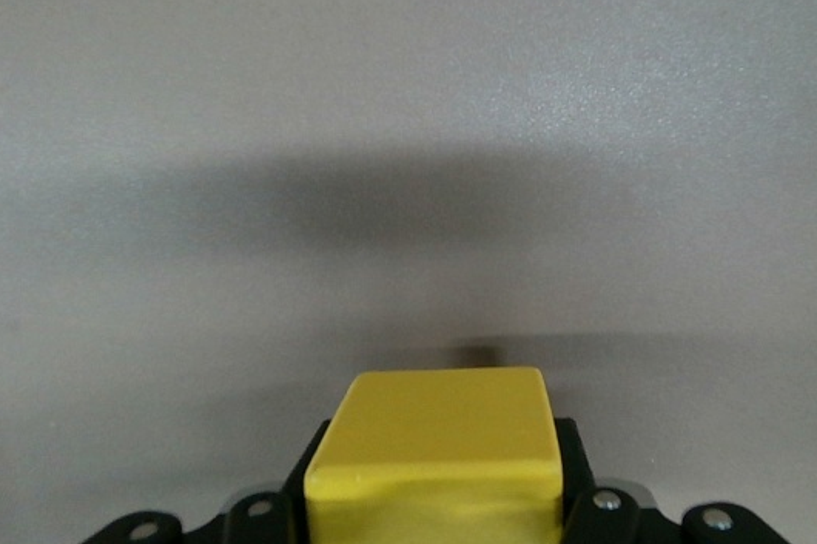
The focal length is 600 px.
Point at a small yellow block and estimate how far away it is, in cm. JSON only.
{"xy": [433, 483], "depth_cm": 11.3}
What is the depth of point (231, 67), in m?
0.169
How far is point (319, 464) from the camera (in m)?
0.116
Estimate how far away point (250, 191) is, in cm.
17.4
